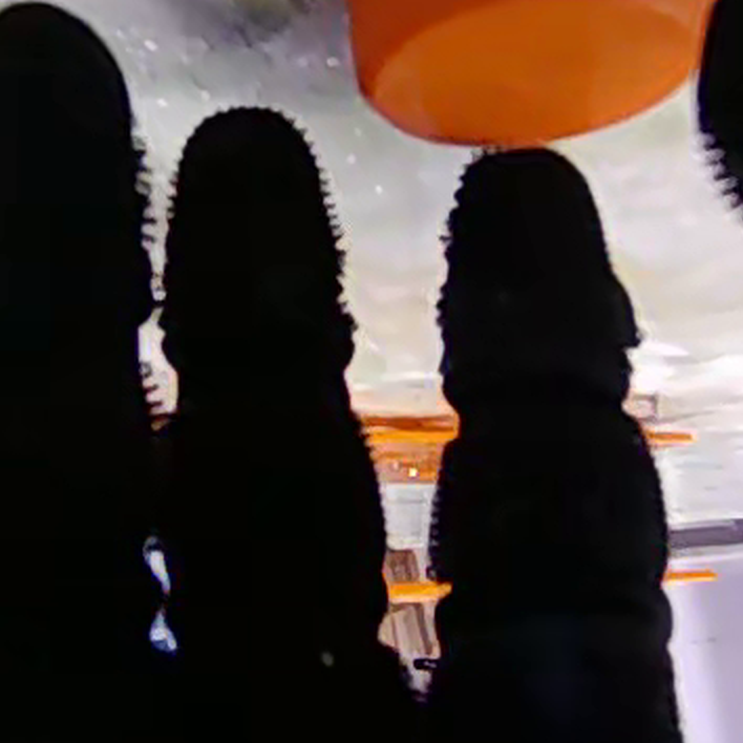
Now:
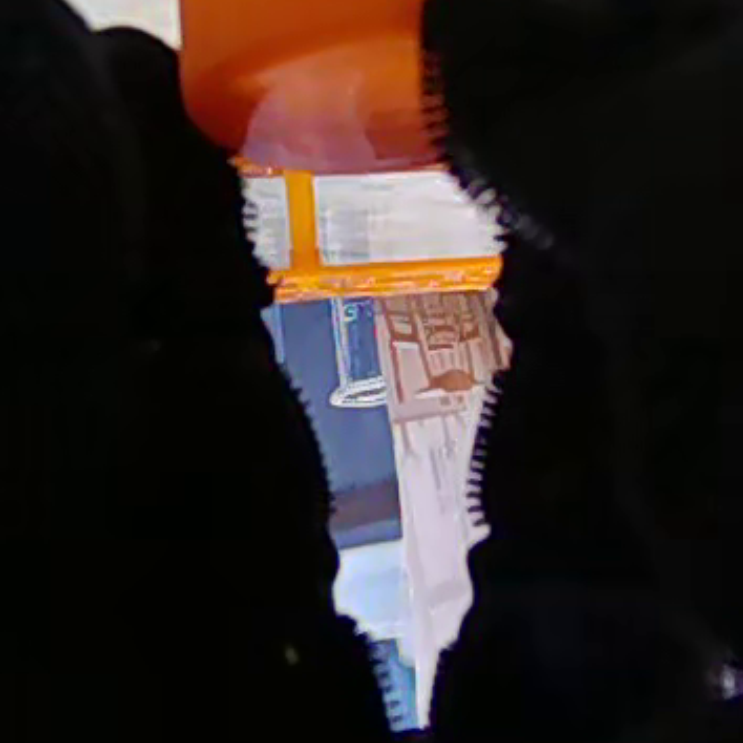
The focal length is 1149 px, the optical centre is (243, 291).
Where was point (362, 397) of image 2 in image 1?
hidden
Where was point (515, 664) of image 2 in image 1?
on the gripper
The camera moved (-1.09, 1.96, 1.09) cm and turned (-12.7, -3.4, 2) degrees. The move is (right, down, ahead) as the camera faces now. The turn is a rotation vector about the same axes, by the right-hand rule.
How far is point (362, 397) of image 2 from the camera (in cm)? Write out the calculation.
Match in image 1: hidden, so can't triangulate
Estimated depth ≈ 135.7 cm
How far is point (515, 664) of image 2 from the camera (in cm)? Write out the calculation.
Match in image 1: it moves with the camera, so can't triangulate
Estimated depth ≈ 10.5 cm
